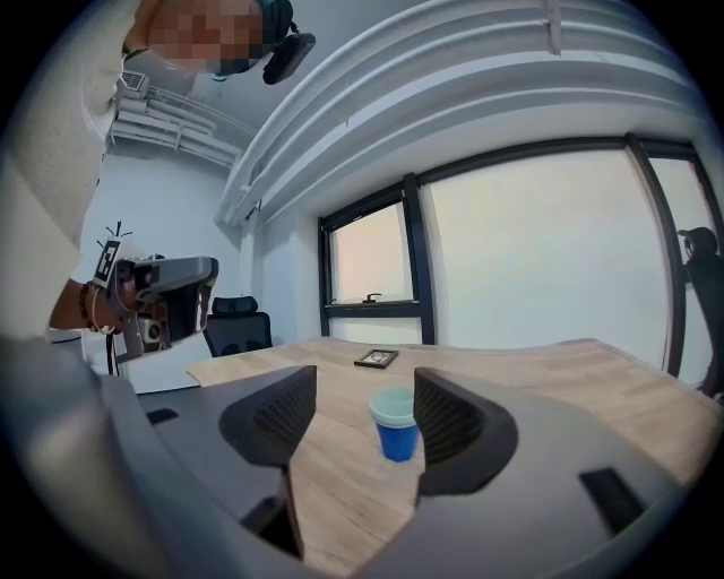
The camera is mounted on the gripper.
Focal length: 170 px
<question>Hey, which is nearer the camera, the spot at pixel (388, 181) or the spot at pixel (261, 293)?
a. the spot at pixel (388, 181)
b. the spot at pixel (261, 293)</question>
<answer>a.</answer>
<question>What's the depth of the spot at pixel (226, 309) in this frame?
a. 0.73 meters
b. 0.32 meters
c. 0.48 meters
d. 1.10 meters</question>
<answer>d.</answer>
<question>Between the spot at pixel (467, 221) and the spot at pixel (261, 293), what's the distance?
a. 2.06 meters
b. 1.37 meters</question>
<answer>a.</answer>
<question>How far from the camera would you say the spot at pixel (467, 221) is?
a. 0.90 meters
b. 0.55 meters
c. 1.48 meters
d. 0.34 meters</question>
<answer>a.</answer>
